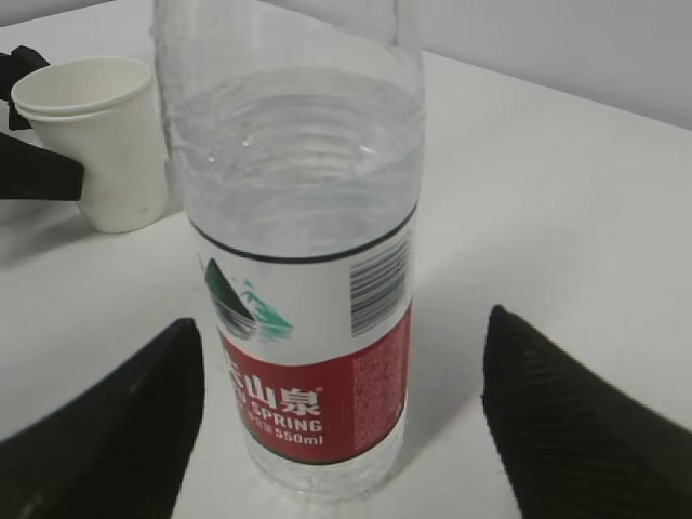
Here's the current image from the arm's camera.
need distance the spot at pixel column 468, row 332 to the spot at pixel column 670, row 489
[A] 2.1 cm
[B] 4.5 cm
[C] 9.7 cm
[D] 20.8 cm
D

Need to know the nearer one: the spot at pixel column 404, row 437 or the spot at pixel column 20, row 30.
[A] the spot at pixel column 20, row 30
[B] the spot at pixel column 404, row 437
B

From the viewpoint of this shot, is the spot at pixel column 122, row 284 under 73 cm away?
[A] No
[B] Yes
B

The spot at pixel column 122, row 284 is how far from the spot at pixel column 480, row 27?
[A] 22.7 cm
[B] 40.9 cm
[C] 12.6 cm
B

